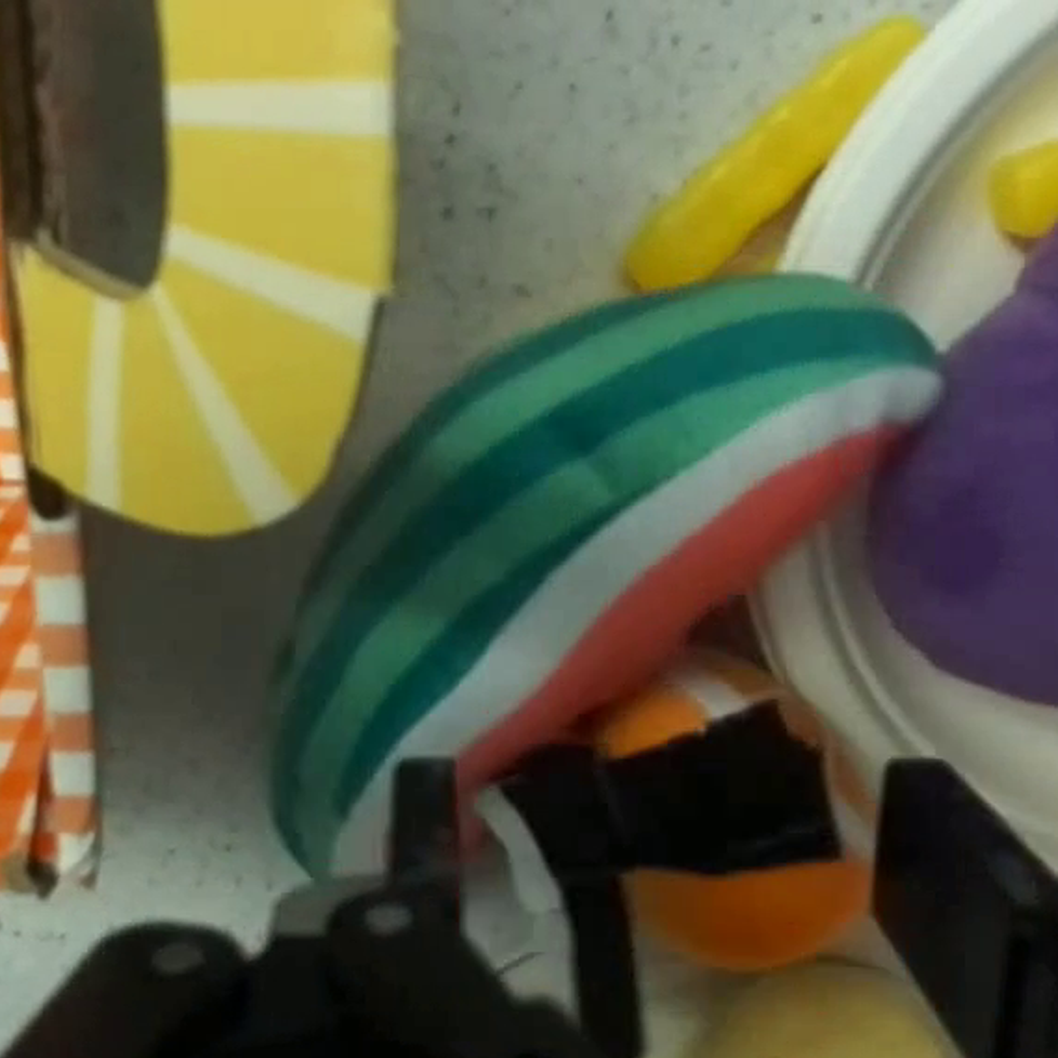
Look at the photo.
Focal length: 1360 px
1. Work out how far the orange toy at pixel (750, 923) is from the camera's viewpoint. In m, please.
0.216 m.
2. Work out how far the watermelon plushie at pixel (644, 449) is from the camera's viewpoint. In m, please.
0.176 m.
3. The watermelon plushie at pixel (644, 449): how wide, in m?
0.050 m.
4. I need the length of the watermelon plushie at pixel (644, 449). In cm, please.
11.0 cm.
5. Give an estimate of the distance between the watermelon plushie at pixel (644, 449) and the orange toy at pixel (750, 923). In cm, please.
8.3 cm.
